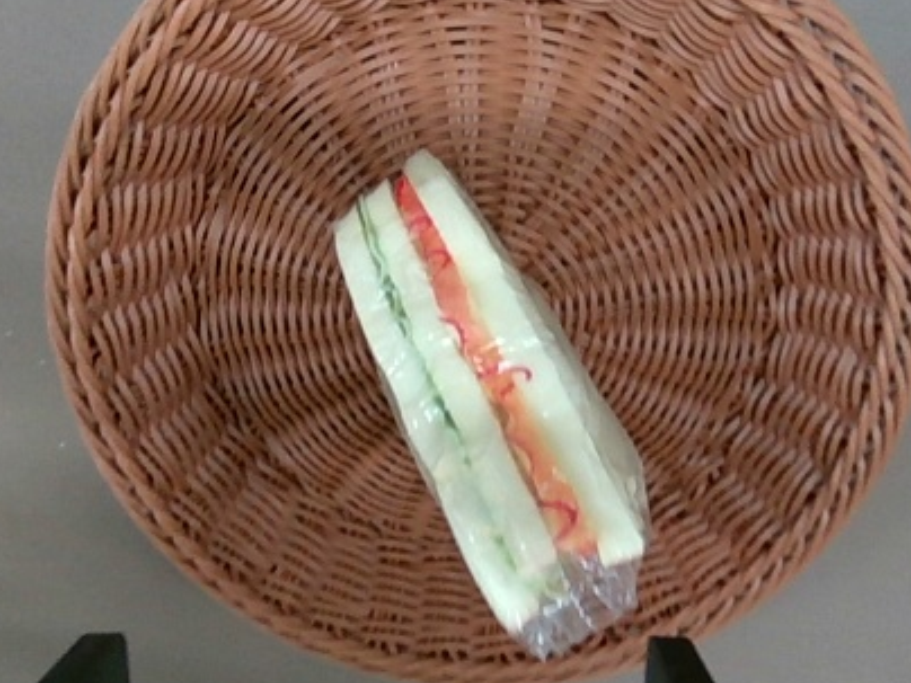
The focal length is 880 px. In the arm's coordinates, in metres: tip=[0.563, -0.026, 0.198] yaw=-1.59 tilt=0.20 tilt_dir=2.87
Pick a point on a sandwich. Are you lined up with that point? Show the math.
Sandwich: pixel (488, 411)
Spot straight below the gripper: (434, 416)
Gap right in the image: about 0.016 m
Gap up in the image: about 0.003 m
Image right, in the arm's axes = (cos(yaw), sin(yaw)) = (cos(-1.59), sin(-1.59)) = (-0.019, -1.000)
Image up, in the arm's axes = (-sin(yaw), cos(yaw)) = (1.000, -0.019)
Move = gap right * image right + gap up * image up = 0.016 * (-0.019, -1.000) + 0.003 * (1.000, -0.019) = (0.003, -0.016) m
Target = tip + move = (0.563, -0.026) + (0.003, -0.016) = (0.566, -0.042) m
Length of the move = sqrt(0.003^2 + (-0.016)^2) = 0.016 m
Lined up (within 0.02 m)? 0.016 < 0.02, so yes
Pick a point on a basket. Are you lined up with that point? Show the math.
Basket: pixel (186, 154)
Spot straight below the gripper: (434, 416)
Gap right in the image: about -0.089 m
Gap up in the image: about 0.069 m
Image right, in the arm's axes = (cos(yaw), sin(yaw)) = (cos(-1.59), sin(-1.59)) = (-0.019, -1.000)
Image up, in the arm's axes = (-sin(yaw), cos(yaw)) = (1.000, -0.019)
Move = gap right * image right + gap up * image up = -0.089 * (-0.019, -1.000) + 0.069 * (1.000, -0.019) = (0.071, 0.088) m
Target = tip + move = (0.563, -0.026) + (0.071, 0.088) = (0.634, 0.062) m
Length of the move = sqrt(0.071^2 + 0.088^2) = 0.113 m
Lined up (within 0.02 m)? 0.113 >= 0.02, so no
